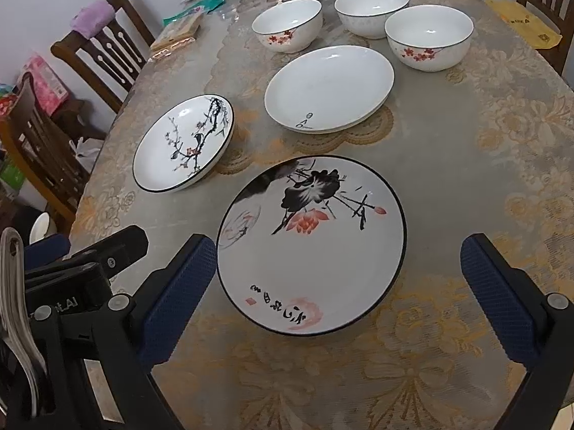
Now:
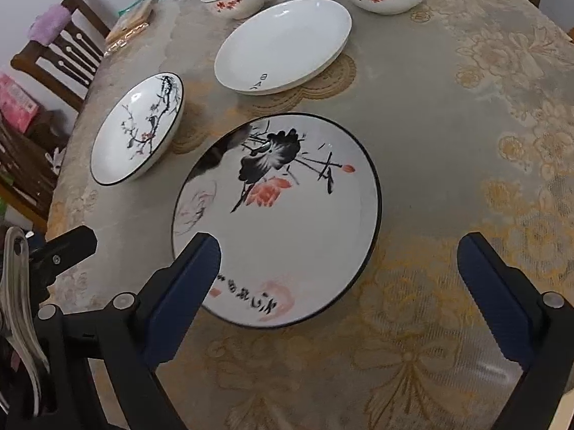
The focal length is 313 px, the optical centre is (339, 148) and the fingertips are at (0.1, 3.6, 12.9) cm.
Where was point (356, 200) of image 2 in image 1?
[383, 238]
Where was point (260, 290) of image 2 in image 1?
[292, 304]
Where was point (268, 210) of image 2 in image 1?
[306, 237]
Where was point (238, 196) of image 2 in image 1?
[279, 221]
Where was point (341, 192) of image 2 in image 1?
[371, 230]
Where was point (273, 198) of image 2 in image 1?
[311, 227]
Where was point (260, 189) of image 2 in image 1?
[300, 218]
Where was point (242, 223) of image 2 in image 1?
[281, 245]
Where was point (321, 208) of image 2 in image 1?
[353, 242]
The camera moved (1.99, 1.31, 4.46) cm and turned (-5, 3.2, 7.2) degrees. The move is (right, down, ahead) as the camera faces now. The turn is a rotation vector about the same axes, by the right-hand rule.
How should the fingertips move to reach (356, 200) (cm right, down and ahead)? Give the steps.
In image 1: (383, 238)
Lens distortion: too large to triangulate
Depth by eye ≈ 23.5 cm
Right of the camera = (x − centre x) × depth / focal length = (356 − 339) × 23.5 / 313 = 1.3 cm
Down from the camera = (y − centre y) × depth / focal length = (200 − 148) × 23.5 / 313 = 3.9 cm
Offset = (right, down, depth) − fingertips = (1.3, 3.9, 23.5) − (0.1, 3.6, 12.9) = (1.2, 0.3, 10.6) cm
Between the fingers? no
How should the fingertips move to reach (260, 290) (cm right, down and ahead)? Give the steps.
In image 1: (292, 304)
Lens distortion: too large to triangulate
Depth by eye ≈ 21.5 cm
Right of the camera ≈ -6.0 cm
Down from the camera ≈ 10.8 cm
Offset = (right, down, depth) − fingertips = (-6.0, 10.8, 21.5) − (0.1, 3.6, 12.9) = (-6.1, 7.2, 8.6) cm
Between the fingers? no
